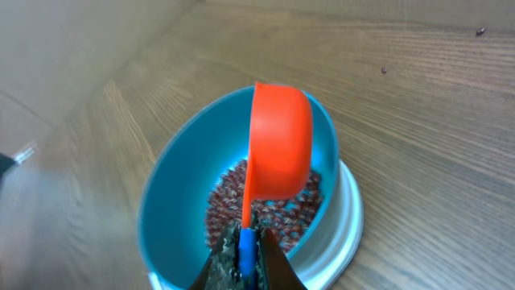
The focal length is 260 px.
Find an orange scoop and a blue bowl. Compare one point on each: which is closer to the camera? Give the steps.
Orange scoop: pixel (282, 117), depth ≈ 11.2 cm
Blue bowl: pixel (206, 148), depth ≈ 26.7 cm
Depths: 11.2 < 26.7
Closer to the camera: orange scoop
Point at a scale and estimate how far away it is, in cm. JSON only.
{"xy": [320, 260], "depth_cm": 18.7}
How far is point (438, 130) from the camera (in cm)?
23.9
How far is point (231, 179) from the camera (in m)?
0.266
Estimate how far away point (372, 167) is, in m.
0.248
